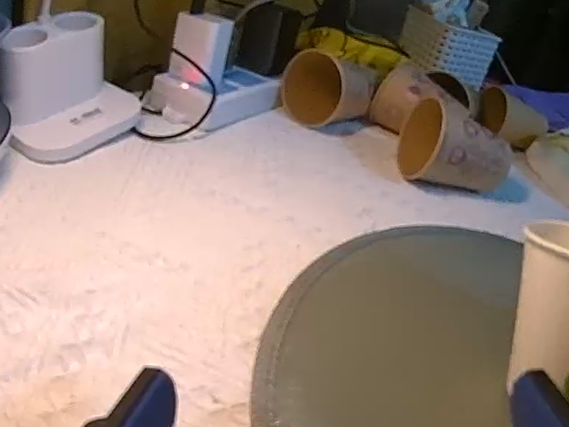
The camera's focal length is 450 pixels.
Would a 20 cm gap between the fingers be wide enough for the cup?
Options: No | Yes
Yes
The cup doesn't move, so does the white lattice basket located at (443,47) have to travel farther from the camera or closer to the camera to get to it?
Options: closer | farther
closer
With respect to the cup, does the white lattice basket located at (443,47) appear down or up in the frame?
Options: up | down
up
